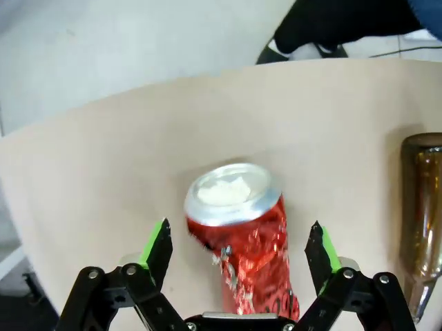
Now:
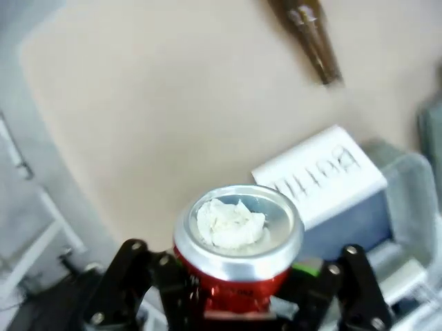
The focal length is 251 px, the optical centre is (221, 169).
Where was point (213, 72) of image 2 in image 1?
[304, 308]
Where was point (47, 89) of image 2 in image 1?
[43, 245]
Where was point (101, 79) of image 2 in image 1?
hidden
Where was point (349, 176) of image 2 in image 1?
out of view
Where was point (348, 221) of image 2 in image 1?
out of view
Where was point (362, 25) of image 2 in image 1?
out of view
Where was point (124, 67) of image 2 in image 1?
[181, 278]
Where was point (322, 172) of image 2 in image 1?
out of view
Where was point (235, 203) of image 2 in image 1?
moved
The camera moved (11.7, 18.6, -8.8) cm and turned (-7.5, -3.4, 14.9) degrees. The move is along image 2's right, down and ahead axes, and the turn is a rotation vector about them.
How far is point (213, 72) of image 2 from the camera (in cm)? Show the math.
Same point in image 1: (304, 308)
Lens distortion: too large to triangulate
Depth: about 28.1 cm
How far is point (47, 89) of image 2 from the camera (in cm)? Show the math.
Same point in image 1: (43, 245)
Lens distortion: too large to triangulate
Depth: about 27.3 cm
